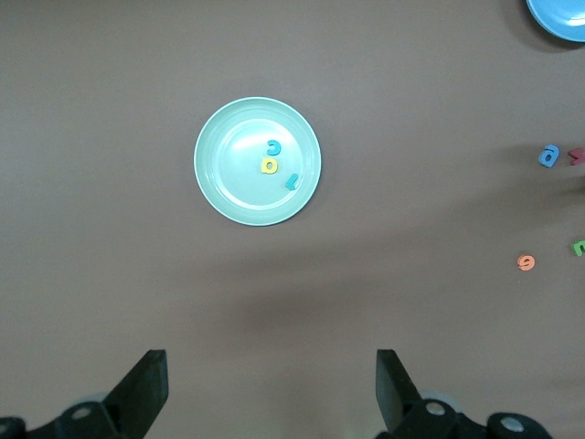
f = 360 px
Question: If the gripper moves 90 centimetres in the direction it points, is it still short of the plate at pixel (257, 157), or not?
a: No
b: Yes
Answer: a: No

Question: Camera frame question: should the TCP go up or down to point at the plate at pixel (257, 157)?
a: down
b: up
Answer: b: up

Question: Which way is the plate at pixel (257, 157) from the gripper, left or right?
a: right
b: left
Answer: b: left

